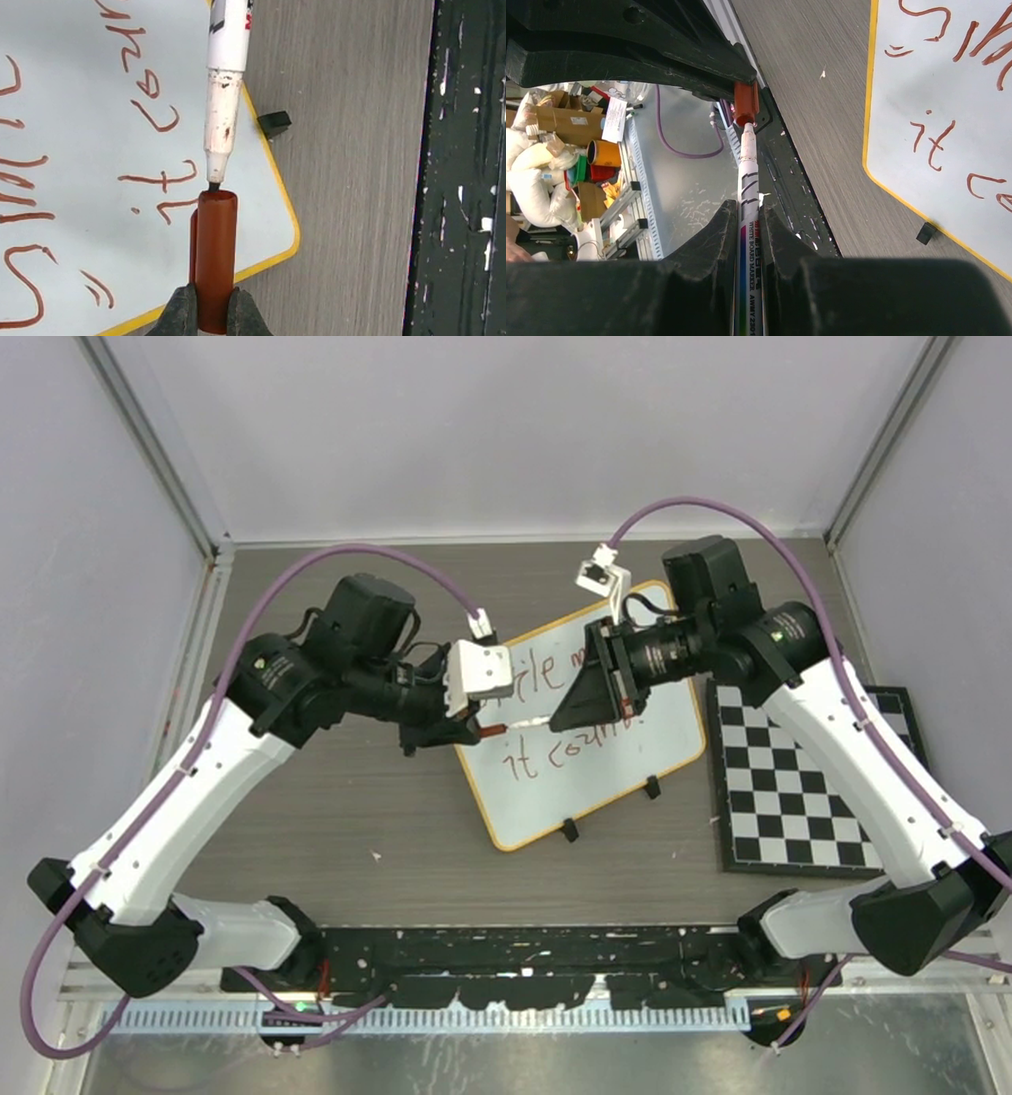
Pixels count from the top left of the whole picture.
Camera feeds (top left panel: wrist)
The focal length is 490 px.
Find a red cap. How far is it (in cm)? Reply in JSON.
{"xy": [216, 249], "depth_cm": 13.3}
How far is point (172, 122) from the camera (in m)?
0.342
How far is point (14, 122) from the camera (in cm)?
26.3
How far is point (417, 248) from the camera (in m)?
0.420
